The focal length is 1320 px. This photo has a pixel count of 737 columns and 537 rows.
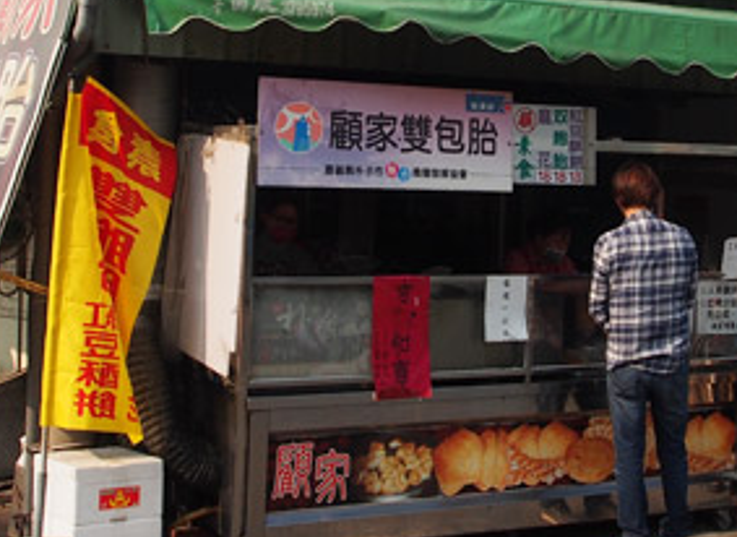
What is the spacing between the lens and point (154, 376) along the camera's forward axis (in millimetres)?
7258

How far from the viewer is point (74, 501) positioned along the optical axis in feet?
22.2

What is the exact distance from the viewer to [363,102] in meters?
7.03

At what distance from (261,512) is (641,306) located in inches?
85.8

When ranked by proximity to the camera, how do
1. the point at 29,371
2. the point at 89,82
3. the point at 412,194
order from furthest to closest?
1. the point at 412,194
2. the point at 29,371
3. the point at 89,82

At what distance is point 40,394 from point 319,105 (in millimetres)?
2142

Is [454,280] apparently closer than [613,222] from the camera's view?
Yes

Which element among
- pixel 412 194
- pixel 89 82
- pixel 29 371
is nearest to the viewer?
pixel 89 82

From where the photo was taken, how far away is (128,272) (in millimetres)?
6831

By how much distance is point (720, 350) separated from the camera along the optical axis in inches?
311

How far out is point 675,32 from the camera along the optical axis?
7.08 metres

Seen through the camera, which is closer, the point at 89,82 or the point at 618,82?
the point at 89,82

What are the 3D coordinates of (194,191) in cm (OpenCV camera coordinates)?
(-93, -42, 730)

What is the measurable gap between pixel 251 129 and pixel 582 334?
2369 millimetres

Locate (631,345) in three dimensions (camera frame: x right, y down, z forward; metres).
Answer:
(1.36, 0.40, 6.82)

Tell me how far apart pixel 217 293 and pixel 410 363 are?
1079 millimetres

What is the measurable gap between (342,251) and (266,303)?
9.80 feet

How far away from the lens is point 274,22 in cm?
679

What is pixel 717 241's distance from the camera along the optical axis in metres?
9.14

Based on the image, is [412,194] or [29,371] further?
[412,194]

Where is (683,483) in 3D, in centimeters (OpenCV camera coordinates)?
(170, 117, 714)

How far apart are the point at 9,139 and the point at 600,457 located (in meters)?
3.66

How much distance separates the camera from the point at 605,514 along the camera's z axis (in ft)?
24.9
